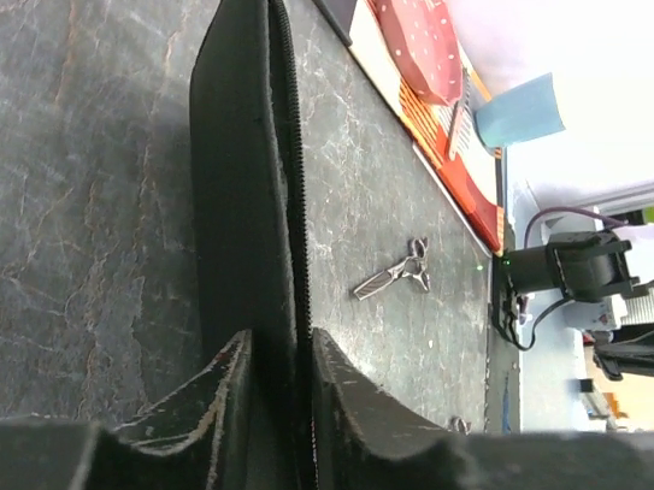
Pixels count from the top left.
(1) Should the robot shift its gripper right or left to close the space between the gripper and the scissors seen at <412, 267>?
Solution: right
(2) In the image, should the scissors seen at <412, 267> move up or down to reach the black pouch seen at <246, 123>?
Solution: up
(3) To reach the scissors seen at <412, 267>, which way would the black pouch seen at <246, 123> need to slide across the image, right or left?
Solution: right
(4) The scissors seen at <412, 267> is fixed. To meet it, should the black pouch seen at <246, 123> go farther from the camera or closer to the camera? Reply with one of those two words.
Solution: farther
